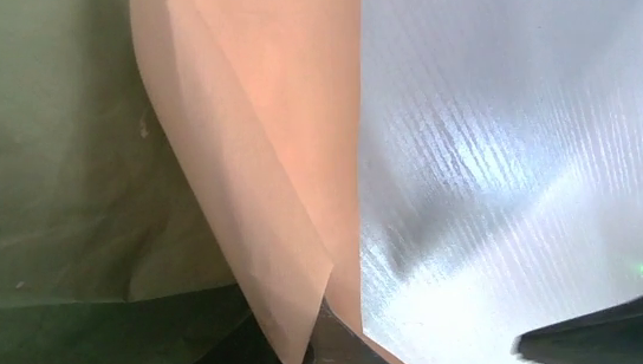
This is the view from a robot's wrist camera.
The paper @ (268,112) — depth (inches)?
5.4 inches.

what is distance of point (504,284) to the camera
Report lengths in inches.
9.5 inches.

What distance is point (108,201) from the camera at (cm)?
11.6 centimeters.

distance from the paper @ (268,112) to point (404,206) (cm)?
6.9 centimeters.

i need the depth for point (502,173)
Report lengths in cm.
21.1 centimeters.

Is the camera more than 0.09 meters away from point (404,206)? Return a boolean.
True

